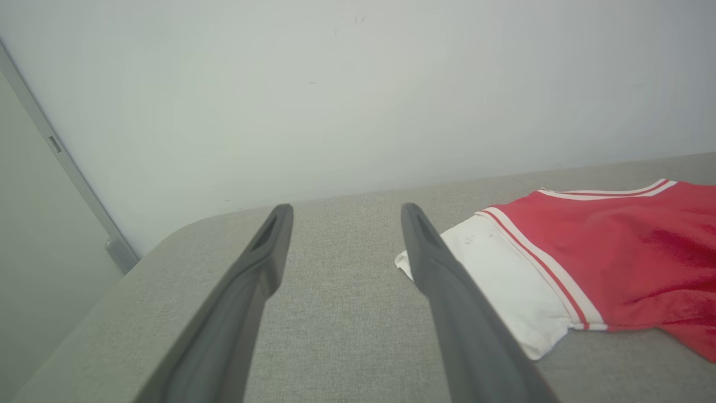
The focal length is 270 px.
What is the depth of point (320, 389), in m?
0.185
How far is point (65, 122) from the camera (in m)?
0.584
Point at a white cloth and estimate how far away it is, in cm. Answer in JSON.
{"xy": [528, 305], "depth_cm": 20.4}
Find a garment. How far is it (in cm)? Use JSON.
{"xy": [617, 247], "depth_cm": 19.6}
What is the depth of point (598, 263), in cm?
20.0
